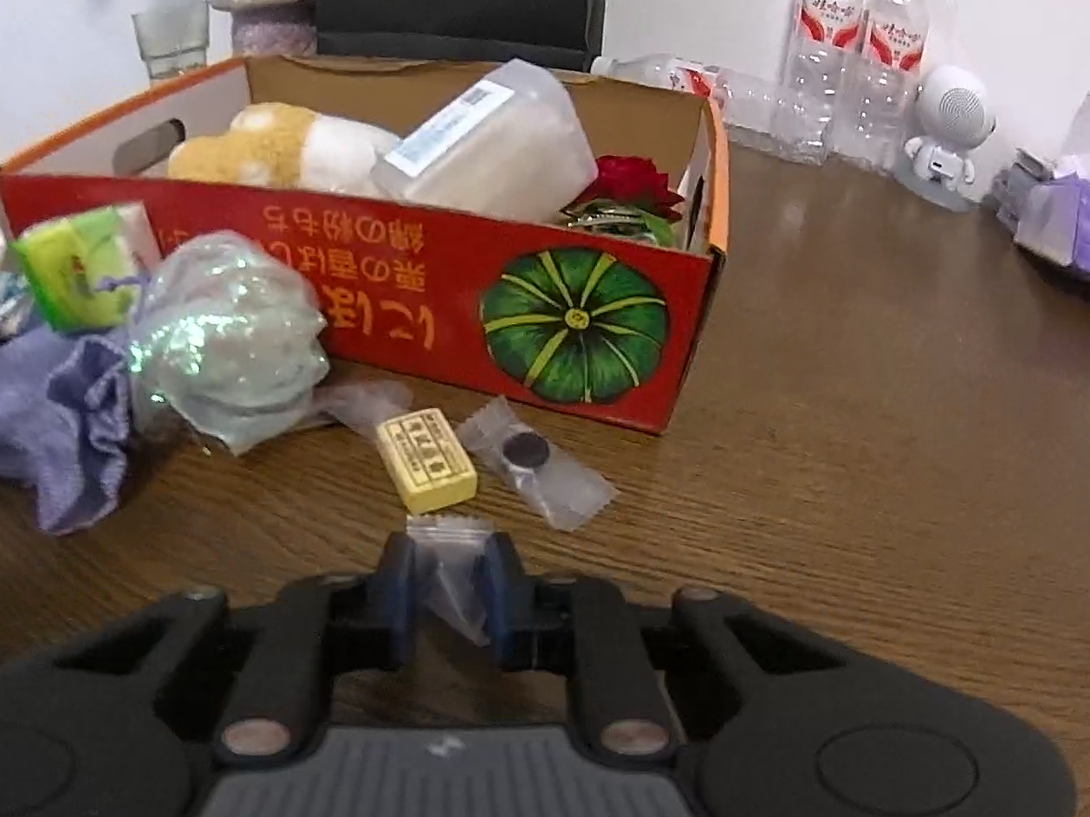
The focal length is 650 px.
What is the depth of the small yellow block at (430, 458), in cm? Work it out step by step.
Physical size ≈ 2.3 cm
Edge pixels: (392, 476), (460, 445)
Size in the image = sqrt((460 - 392)^2 + (476 - 445)^2) = 75 px
Depth = focal length * physical size / size in the image = 650 * 2.3 / 75 = 19.9 cm
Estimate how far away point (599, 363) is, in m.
0.204
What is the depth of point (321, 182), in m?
0.320
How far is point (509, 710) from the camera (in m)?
0.144
